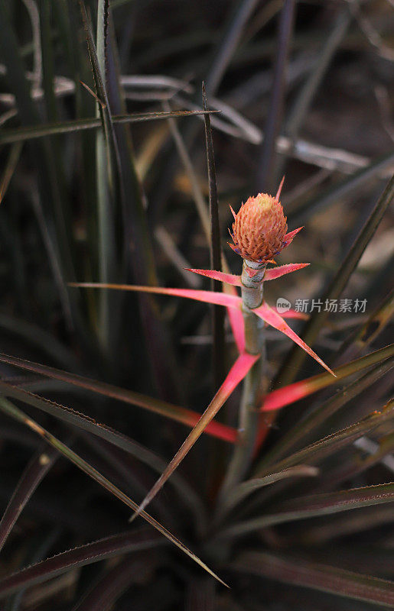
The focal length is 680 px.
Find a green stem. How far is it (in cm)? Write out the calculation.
Location: (249, 382)
Endpoints: (219, 515), (258, 265)
Apparent span = sqrt((258 - 219)^2 + (515 - 265)^2) = 253 px
Real span: about 22.2 cm
Depth = focal length * real span / apparent span = 680 * 22.2 / 253 = 59.7 cm
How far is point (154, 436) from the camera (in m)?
0.859
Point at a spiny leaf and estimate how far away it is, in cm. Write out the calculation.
Location: (213, 247)
Endpoints: (204, 87), (218, 383)
Apparent span = sqrt((218 - 204)^2 + (383 - 87)^2) = 296 px
Real span: about 26.2 cm
Depth = focal length * real span / apparent span = 680 * 26.2 / 296 = 60.2 cm
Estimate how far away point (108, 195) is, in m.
0.662
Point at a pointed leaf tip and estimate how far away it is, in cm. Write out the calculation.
Location: (202, 422)
Endpoints: (133, 518), (251, 355)
Apparent span = sqrt((251 - 133)^2 + (518 - 355)^2) = 201 px
Real span: about 15.3 cm
Depth = focal length * real span / apparent span = 680 * 15.3 / 201 = 51.8 cm
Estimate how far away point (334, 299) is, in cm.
64.1
